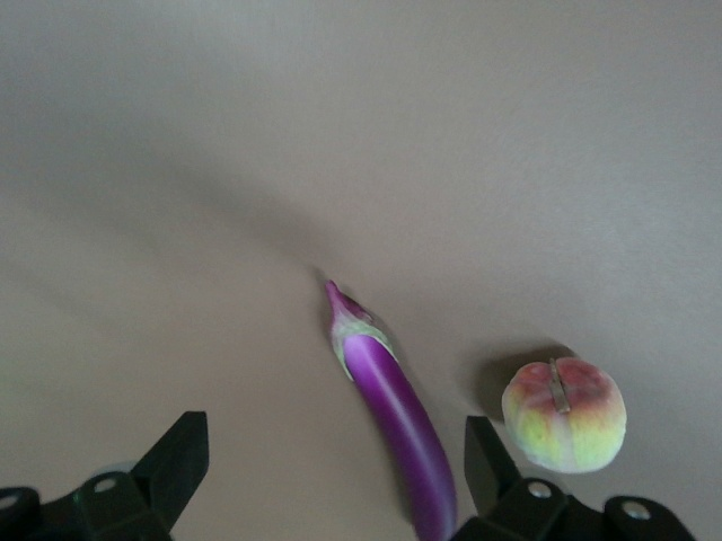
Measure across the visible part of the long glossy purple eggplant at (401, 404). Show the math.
Real span ~ 3.3 cm
Endpoints: (375, 416), (417, 398)
Span in pixels = sqrt((417 - 375)**2 + (416 - 398)**2) = 46 px
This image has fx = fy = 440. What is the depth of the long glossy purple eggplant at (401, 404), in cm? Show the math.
Depth = focal length * real span / span in pixels = 440 * 3.3 / 46 = 31.6 cm
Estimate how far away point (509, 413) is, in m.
0.298
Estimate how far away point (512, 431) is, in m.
0.295
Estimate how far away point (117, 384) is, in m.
0.363
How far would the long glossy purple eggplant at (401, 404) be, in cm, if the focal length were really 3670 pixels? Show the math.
Depth = focal length * real span / span in pixels = 3670 * 3.3 / 46 = 263.3 cm
